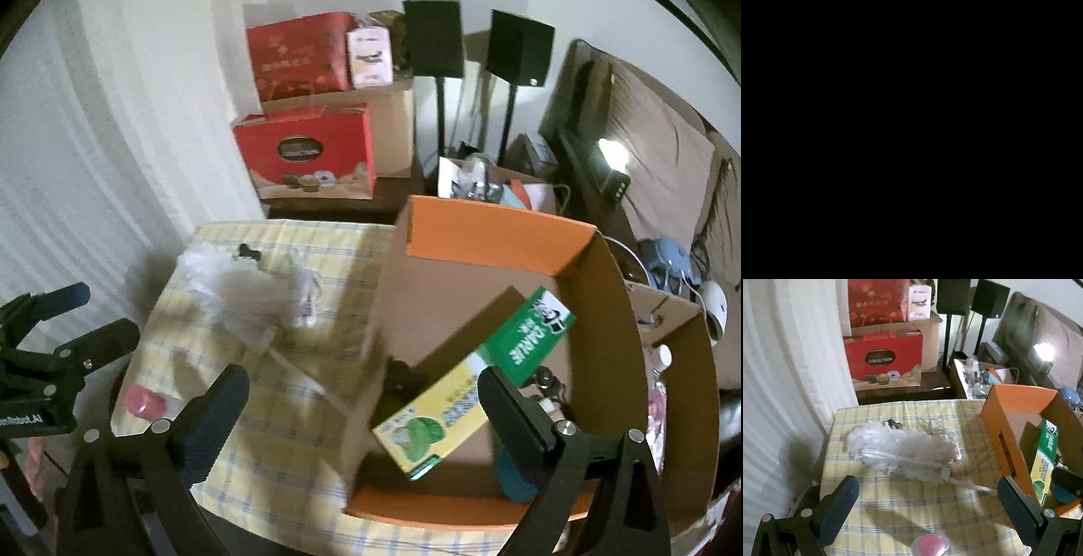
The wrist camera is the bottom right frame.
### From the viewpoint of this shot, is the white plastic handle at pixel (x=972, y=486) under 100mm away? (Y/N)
N

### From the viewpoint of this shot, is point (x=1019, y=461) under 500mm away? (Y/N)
Y

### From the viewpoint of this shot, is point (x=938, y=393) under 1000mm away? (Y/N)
Y

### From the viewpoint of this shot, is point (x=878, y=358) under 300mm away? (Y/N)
N

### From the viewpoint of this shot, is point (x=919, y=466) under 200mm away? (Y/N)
N

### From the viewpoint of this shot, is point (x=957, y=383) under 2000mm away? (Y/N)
Y

